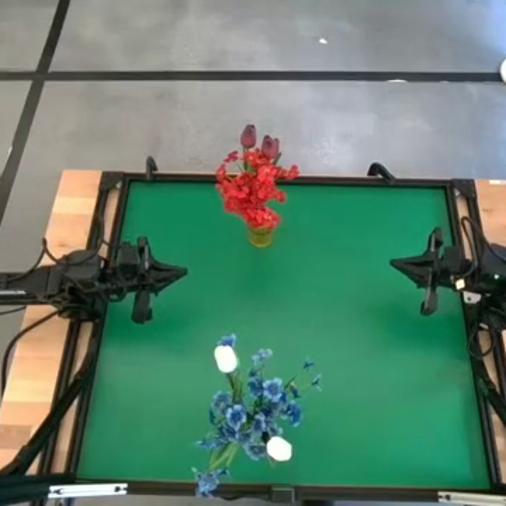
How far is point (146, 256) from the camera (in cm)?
94.2
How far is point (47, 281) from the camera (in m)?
0.864
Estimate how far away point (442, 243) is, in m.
0.918
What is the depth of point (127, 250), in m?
0.850
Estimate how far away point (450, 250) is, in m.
0.844
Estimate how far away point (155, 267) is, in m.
0.906
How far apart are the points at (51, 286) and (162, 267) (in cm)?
21.0
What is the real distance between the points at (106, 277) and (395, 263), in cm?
58.0
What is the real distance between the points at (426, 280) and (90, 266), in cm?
64.0
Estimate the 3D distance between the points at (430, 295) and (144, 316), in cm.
55.1
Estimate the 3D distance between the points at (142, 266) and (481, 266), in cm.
65.9
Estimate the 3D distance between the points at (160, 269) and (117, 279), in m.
0.086
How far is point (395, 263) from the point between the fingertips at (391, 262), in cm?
1.1
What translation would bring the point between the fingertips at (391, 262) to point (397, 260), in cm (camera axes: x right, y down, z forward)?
1.0, -0.3, -0.7
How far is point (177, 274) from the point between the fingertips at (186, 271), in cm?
2.1
